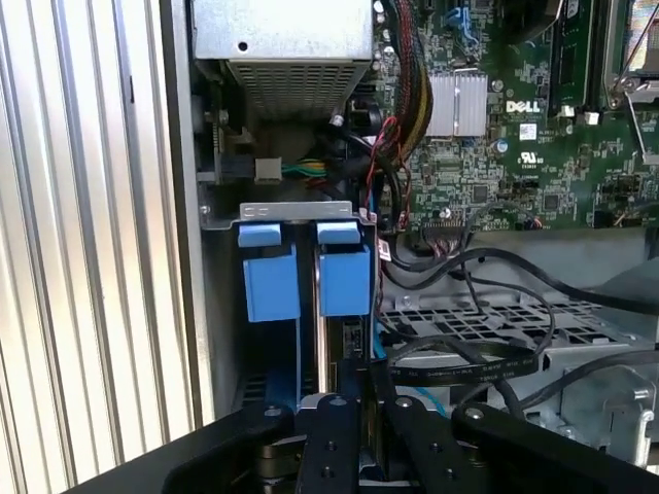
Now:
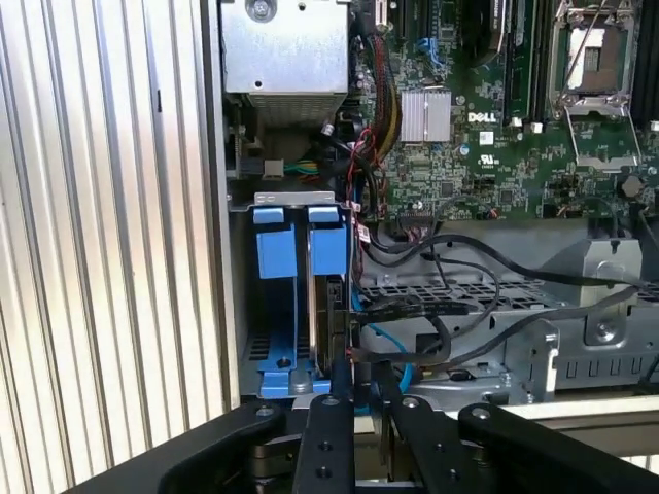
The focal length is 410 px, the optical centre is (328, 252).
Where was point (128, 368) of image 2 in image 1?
[98, 410]
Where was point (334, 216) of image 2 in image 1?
[353, 236]
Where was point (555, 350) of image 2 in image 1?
[649, 412]
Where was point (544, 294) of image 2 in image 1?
[603, 323]
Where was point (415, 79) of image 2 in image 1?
[443, 60]
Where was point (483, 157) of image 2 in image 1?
[524, 155]
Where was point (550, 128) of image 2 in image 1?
[607, 118]
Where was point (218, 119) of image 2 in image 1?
[184, 97]
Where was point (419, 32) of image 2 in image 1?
[448, 2]
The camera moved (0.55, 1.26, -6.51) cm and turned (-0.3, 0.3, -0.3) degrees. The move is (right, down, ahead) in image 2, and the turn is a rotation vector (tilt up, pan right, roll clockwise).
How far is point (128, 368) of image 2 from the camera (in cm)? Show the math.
Match in image 1: (98, 410)
Lens distortion: small
With the camera's turn undone = (98, 410) rotated by (0.3, -0.3, 0.3) degrees = (95, 407)
Parallax in y = 407 - 368 = 39 px
Pixels from centre = 407 - 252 = 155 px
Depth = (focal length * move down - pixels from centre * move ahead) / parallax = (410 * 1.26 - 155 * (-6.51)) / 39 = (516.6 - (-1009.05)) / 39 = 1525.65 / 39 = 39.1 cm
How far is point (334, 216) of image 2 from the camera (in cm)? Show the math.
Match in image 1: (353, 236)
Lens distortion: small
With the camera's turn undone = (353, 236) rotated by (0.3, -0.3, 0.3) degrees = (351, 234)
Parallax in y = 234 - 216 = 18 px
Pixels from centre = 234 - 252 = -18 px
Depth = (focal length * move down - pixels from centre * move ahead) / parallax = (410 * 1.26 - (-18) * (-6.51)) / 18 = (516.6 - 117.18) / 18 = 399.42 / 18 = 22.2 cm
